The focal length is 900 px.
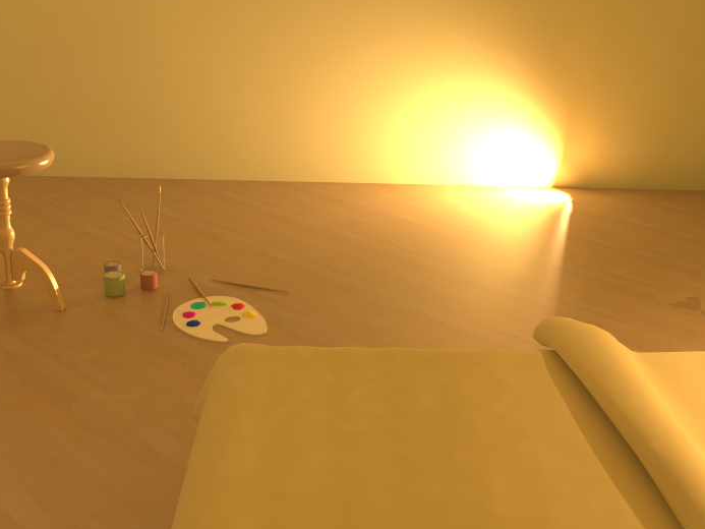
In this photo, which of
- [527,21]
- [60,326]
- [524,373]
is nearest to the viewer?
[524,373]

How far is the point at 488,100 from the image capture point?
462 cm

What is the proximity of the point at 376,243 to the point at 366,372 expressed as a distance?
2.03m

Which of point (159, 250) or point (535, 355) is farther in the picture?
point (159, 250)

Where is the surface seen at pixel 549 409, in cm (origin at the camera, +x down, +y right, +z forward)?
(28, 38, 175)

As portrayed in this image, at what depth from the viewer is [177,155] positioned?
4675 mm

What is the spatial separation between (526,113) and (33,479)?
3232 mm

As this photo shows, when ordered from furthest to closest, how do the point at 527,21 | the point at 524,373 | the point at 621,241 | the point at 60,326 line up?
the point at 527,21
the point at 621,241
the point at 60,326
the point at 524,373

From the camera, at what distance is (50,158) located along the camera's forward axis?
2959 mm

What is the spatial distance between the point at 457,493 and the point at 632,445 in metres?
0.33

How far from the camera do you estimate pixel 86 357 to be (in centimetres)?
281

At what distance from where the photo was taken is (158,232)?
350 cm

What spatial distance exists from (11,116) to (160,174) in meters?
0.80

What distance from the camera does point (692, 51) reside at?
4.56 m

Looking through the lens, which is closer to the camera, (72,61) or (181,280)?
(181,280)

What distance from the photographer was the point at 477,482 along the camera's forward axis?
1513 millimetres

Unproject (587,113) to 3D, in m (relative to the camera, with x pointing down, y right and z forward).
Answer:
(-0.79, 1.22, 4.66)

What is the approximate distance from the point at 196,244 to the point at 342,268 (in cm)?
65

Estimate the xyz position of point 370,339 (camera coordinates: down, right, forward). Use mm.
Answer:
(245, 61, 2989)

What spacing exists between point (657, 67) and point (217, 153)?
7.60ft

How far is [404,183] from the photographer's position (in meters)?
4.77

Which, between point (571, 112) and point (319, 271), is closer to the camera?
point (319, 271)

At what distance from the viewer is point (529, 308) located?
327 cm
